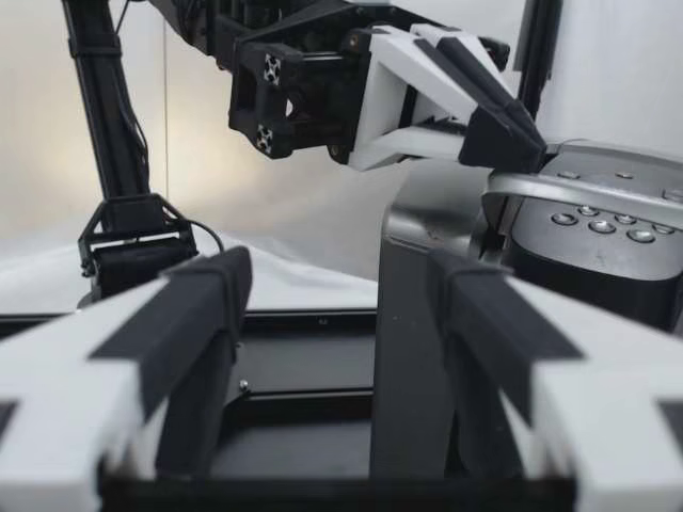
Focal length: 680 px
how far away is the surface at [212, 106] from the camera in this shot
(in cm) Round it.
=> Roughly 93 centimeters from the viewpoint.
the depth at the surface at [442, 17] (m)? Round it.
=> Its depth is about 0.84 meters.
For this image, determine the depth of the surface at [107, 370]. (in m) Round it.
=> Maybe 0.07 meters.
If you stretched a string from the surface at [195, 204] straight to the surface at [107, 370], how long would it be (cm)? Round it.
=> About 96 centimeters.
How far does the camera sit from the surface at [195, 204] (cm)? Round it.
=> About 100 centimeters from the camera.
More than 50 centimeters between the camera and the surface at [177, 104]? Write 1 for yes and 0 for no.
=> 1
